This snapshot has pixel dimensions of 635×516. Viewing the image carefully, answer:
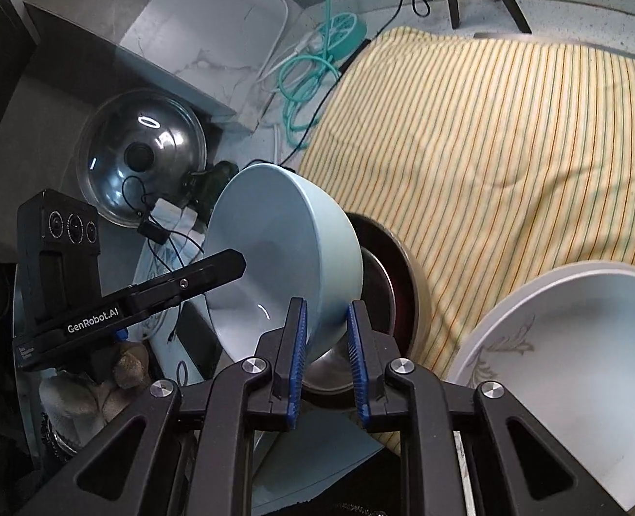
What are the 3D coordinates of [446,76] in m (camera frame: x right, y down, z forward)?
(0.138, -0.191, 0.254)

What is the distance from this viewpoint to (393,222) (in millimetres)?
268

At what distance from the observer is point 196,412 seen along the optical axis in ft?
0.22

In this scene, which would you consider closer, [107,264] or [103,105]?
[103,105]

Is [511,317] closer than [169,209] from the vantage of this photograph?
Yes

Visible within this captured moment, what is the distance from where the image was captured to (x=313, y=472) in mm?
675

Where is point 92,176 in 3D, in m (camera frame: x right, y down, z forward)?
(-0.494, -0.164, 0.500)

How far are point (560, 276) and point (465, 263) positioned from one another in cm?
8.4

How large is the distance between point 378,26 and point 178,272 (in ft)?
1.63

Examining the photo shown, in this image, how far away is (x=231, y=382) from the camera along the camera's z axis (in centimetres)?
7.3

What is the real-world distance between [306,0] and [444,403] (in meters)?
0.69

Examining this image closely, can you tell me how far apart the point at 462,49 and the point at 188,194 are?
0.57 meters

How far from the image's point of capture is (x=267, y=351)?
0.300 feet

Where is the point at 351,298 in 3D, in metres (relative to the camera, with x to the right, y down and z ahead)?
(0.014, 0.017, 0.126)

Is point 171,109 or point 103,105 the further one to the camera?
point 171,109

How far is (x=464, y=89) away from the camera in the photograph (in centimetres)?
23.7

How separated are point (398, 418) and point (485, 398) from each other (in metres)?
0.02

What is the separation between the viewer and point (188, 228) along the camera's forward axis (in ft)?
1.77

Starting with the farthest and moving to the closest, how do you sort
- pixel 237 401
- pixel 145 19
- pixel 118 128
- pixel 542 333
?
pixel 118 128, pixel 145 19, pixel 542 333, pixel 237 401

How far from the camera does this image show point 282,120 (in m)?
0.48

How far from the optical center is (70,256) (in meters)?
0.15

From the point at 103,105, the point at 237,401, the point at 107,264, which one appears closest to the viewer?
the point at 237,401

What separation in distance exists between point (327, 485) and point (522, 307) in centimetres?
82.5
